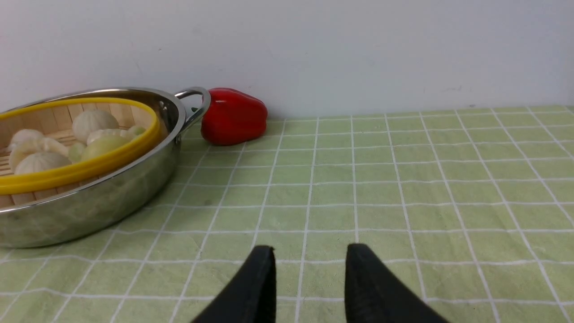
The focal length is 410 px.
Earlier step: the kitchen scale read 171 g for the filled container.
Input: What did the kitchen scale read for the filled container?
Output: The scale read 171 g.
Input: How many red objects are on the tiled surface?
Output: There is one red object on the tiled surface.
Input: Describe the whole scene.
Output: A tiled, pale green surface with light grout lines stretches back to a plain light wall. On the left is a shiny metal pan or pot with a yellow-rimmed container in it that holds several pale, rounded items, and a shiny red object sits behind its handle. Two dark gripper fingers show at the bottom edge.
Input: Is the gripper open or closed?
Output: It looks open.
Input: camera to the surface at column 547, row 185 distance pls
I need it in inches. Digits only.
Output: 16.2
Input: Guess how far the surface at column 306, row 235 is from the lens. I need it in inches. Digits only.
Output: 14.9
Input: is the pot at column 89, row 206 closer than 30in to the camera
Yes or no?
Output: Yes.
